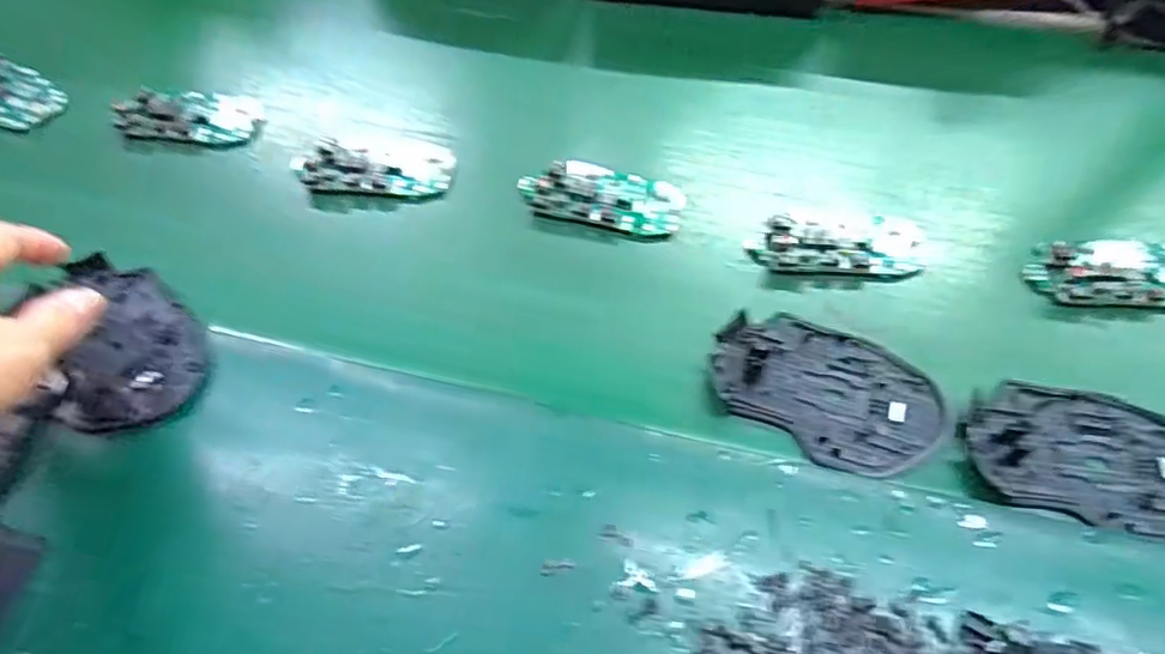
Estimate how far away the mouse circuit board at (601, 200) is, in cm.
42.4
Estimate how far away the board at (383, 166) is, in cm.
43.9
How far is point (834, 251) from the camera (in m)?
0.398
